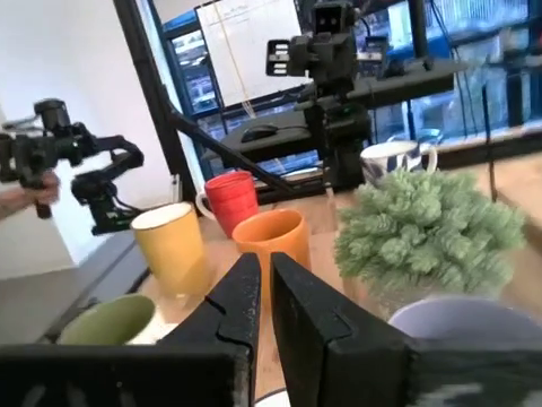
Side to side, the width of the yellowish mug at x=164, y=226 is about 8.0 cm.
Between the plant at x=428, y=233 and the red mug at x=229, y=192, the nearer to the camera turns out to be the plant.
Judging from the image, the yellowish mug at x=164, y=226 is about 13.6 cm long.
The range from the camera to the pale blue mug at x=387, y=156 is 51.6 cm.
The yellowish mug at x=164, y=226 is at a depth of 48.1 cm.
